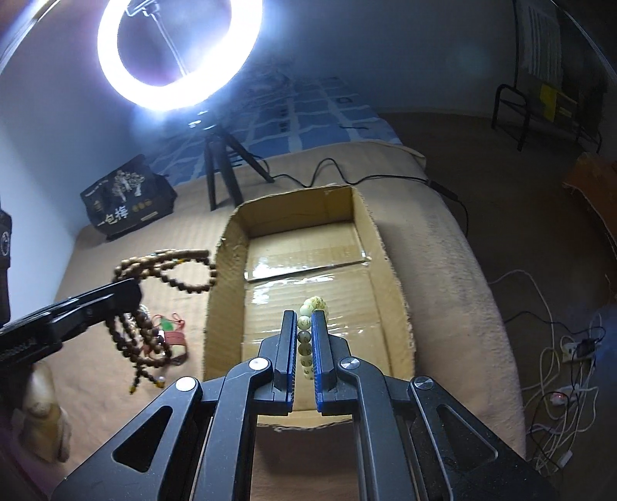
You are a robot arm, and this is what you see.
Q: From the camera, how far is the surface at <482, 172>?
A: 86.0 cm
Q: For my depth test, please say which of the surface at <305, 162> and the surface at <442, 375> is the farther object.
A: the surface at <305, 162>
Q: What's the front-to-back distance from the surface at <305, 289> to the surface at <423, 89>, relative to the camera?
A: 91.3 cm
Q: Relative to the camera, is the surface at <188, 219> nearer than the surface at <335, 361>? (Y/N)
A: N
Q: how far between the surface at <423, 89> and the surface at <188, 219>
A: 169.4 cm
